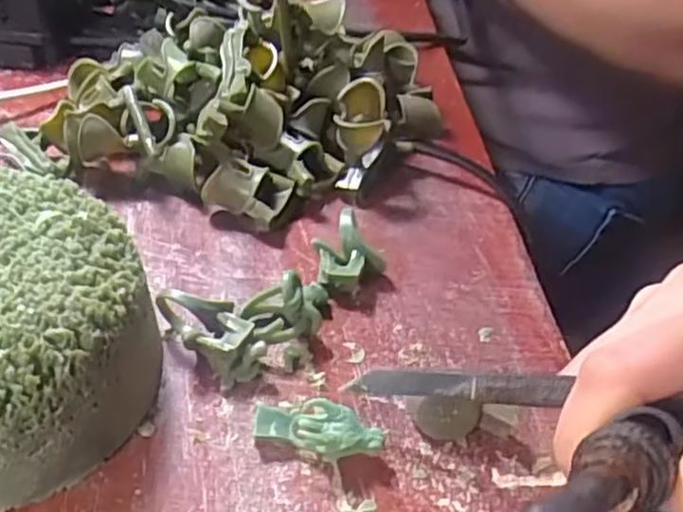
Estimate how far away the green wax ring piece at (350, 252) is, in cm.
26.3
